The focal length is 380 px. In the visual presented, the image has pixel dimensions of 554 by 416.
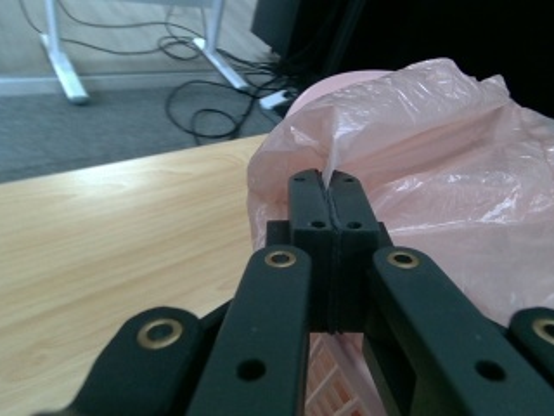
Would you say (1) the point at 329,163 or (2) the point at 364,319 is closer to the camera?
(2) the point at 364,319

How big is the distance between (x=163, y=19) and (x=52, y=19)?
0.746 m

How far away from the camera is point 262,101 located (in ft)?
6.012

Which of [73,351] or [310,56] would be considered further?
[310,56]

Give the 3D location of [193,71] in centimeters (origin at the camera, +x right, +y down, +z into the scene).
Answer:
(-41.7, -68.0, 189.5)

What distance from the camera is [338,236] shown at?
3.37 inches

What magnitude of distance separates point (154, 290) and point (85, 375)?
9.0cm

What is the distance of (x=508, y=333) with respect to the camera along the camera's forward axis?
5.9 cm

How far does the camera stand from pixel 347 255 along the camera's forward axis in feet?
0.283

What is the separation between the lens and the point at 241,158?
1.784ft

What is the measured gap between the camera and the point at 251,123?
67.65 inches

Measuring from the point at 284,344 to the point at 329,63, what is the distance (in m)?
1.724

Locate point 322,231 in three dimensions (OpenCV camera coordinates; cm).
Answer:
(1.1, 0.5, 8.5)

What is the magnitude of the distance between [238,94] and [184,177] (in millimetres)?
1467

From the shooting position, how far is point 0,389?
281 millimetres

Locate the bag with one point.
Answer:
[449, 182]

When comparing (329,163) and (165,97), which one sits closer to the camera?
(329,163)

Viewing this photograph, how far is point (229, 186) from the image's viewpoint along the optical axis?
1.629 ft
